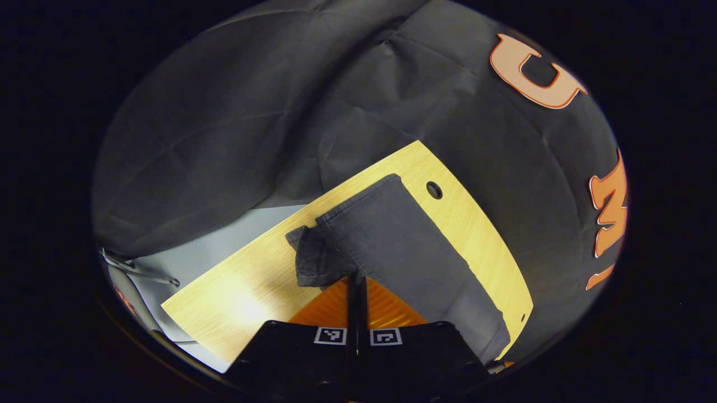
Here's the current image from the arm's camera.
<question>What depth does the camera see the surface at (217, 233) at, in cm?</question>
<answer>80.5 cm</answer>
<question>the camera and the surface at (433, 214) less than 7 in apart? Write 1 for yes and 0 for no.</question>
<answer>0</answer>
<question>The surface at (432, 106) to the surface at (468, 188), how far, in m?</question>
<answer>0.335 m</answer>
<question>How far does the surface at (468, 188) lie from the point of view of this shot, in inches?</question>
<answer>20.7 in</answer>
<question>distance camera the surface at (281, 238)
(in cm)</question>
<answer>25.7 cm</answer>
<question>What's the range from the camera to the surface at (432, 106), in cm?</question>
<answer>45.9 cm</answer>
